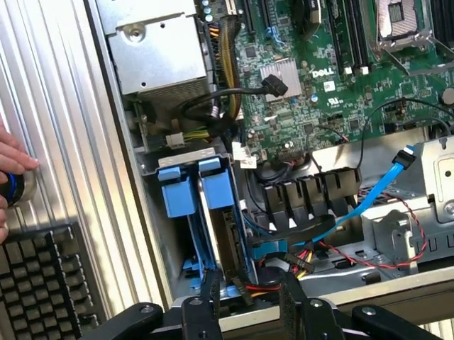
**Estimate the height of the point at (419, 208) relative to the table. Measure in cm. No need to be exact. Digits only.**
10

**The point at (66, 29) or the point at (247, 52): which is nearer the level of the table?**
point at (66, 29)

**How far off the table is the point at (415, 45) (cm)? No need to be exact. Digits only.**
2

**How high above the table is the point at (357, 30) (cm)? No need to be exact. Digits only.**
2

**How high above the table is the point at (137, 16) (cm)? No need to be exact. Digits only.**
17

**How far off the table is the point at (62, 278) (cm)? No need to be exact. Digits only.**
4

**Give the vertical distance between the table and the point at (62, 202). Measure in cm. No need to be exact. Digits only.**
0

